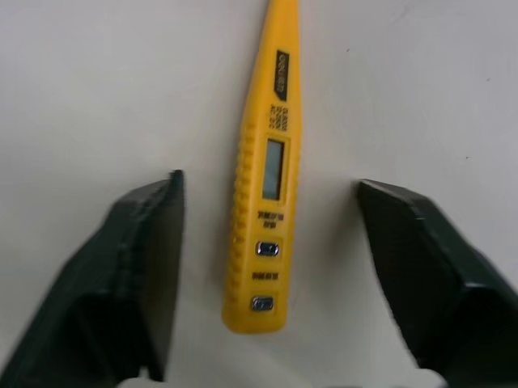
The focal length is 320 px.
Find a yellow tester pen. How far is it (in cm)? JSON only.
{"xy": [267, 195], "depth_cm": 9.0}
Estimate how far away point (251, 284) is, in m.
0.087
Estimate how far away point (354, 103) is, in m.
0.101
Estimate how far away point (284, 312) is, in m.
0.092
